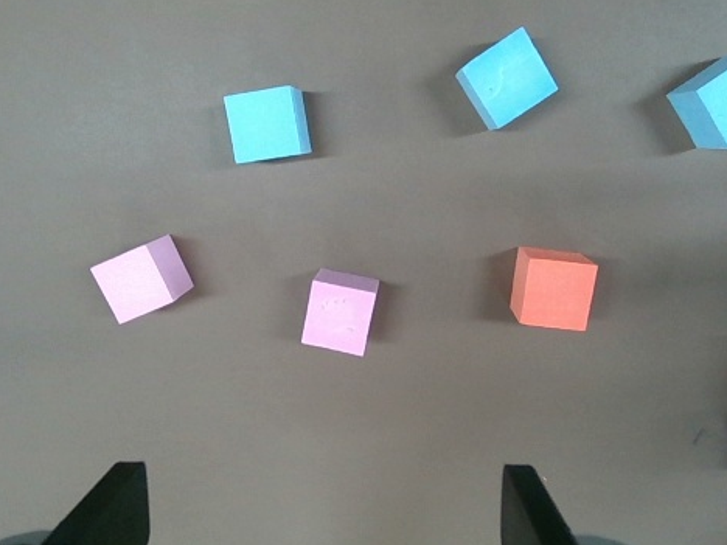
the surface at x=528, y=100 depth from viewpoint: 0.51 meters
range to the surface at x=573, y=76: 0.55 meters
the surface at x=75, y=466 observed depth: 0.68 meters
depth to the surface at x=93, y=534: 0.12 meters
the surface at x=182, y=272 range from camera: 0.61 meters
